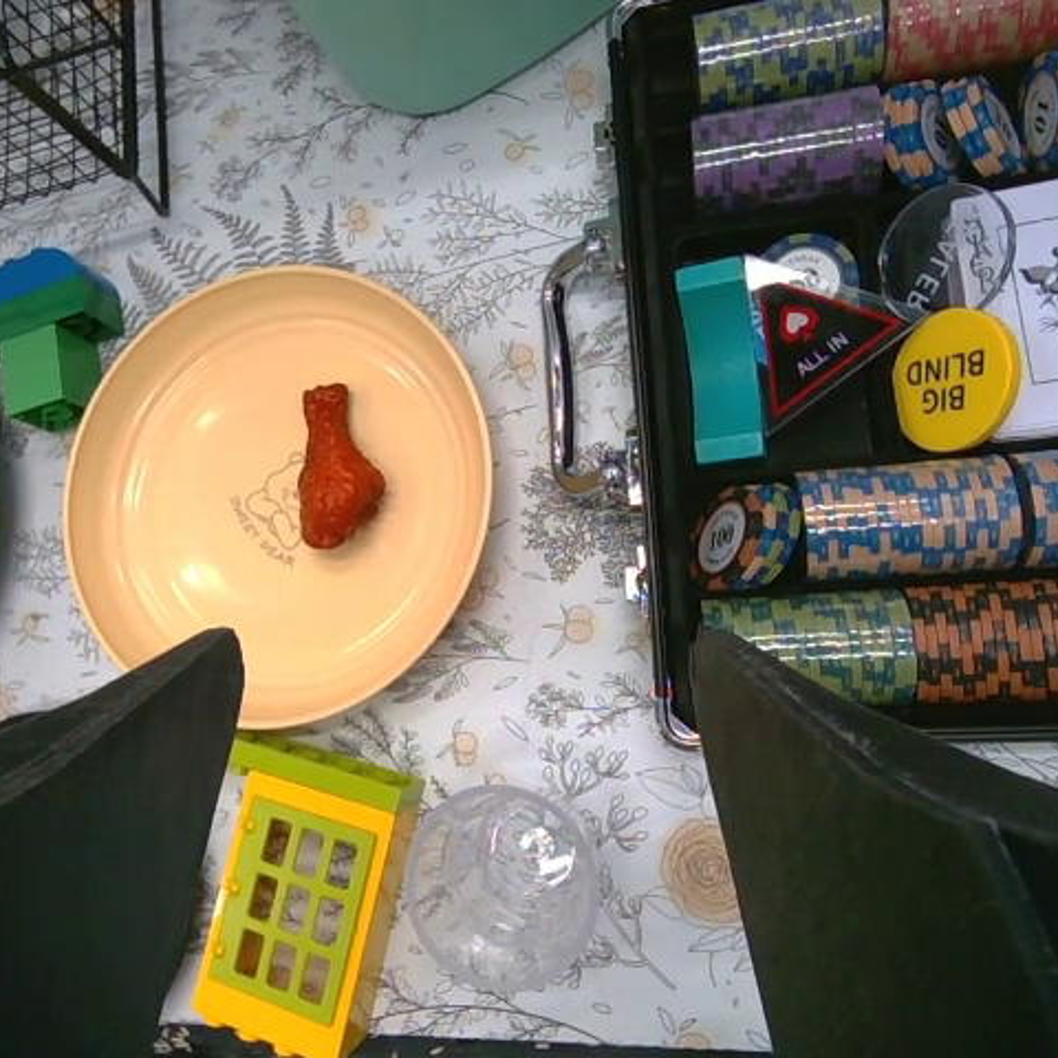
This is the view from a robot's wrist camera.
(1) Quick one: is the yellow disc under 3.2 centimeters wide?
Solution: Nope.
(2) Along the viewing direction, how far away is the black case? I need it in cm.
Solution: Approx. 32.8 centimeters.
